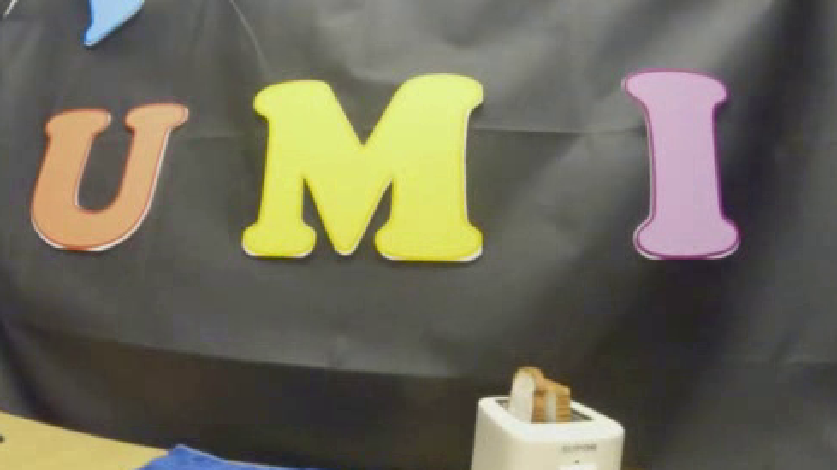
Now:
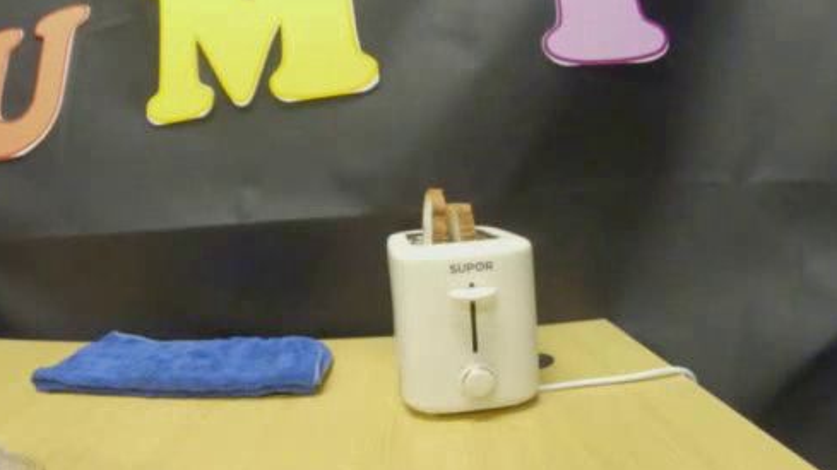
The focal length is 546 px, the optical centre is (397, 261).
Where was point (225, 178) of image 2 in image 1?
[316, 321]
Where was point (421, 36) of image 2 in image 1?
[526, 215]
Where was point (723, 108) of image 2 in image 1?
[773, 297]
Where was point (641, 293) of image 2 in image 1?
[678, 451]
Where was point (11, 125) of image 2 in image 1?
[89, 216]
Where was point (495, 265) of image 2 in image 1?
[597, 447]
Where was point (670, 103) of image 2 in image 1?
[729, 291]
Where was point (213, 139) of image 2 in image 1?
[308, 280]
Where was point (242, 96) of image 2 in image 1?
[345, 245]
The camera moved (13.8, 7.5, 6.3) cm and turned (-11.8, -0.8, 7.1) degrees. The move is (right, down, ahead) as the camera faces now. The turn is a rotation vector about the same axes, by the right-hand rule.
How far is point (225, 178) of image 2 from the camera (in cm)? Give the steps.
Match in image 1: (316, 321)
Lens distortion: too large to triangulate
Estimated depth ≈ 72.0 cm
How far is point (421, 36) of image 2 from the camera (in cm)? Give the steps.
Match in image 1: (526, 215)
Lens distortion: too large to triangulate
Estimated depth ≈ 65.2 cm
